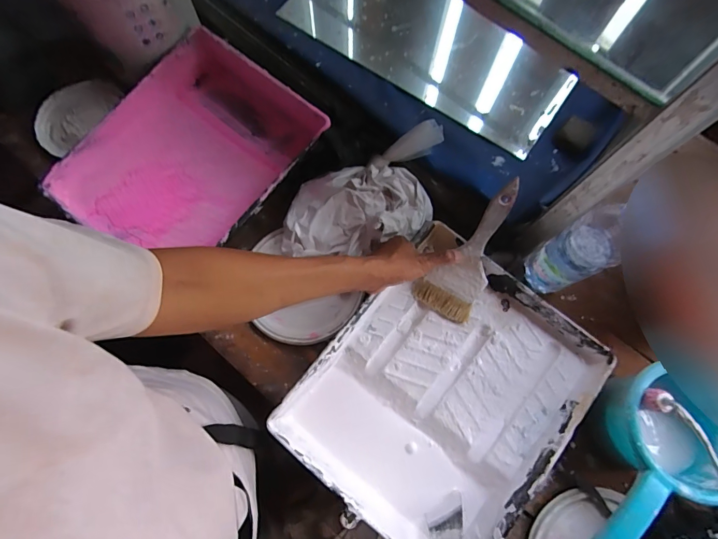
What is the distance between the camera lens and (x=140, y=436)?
0.924 ft

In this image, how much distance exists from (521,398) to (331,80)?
56.2cm

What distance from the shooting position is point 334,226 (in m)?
0.585

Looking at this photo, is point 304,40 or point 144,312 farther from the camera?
point 304,40

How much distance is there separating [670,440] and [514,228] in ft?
1.086

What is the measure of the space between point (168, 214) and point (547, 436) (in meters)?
0.622

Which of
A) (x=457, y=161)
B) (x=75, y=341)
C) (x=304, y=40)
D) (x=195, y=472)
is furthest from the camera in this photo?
(x=304, y=40)

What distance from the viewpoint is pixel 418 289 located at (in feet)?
1.776

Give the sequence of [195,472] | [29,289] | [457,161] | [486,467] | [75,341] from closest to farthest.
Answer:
1. [29,289]
2. [75,341]
3. [195,472]
4. [486,467]
5. [457,161]

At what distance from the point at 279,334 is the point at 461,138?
39.9 centimetres

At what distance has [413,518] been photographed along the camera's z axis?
498 millimetres

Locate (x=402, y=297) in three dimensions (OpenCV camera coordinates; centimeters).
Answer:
(6.1, 3.8, 54.8)

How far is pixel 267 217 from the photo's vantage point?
646 mm

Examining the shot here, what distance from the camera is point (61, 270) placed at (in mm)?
229

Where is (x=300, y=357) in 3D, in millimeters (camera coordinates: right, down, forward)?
(-83, 127, 567)

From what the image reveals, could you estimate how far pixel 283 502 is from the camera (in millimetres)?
1115

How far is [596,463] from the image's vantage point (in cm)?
53.2

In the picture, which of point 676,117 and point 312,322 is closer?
point 676,117

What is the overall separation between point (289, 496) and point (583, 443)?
2.852ft

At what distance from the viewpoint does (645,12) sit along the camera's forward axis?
2.353ft

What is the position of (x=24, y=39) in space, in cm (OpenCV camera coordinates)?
(-50.9, -35.0, 60.2)

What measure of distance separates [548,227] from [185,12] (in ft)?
2.090

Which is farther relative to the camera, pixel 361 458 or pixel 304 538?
pixel 304 538
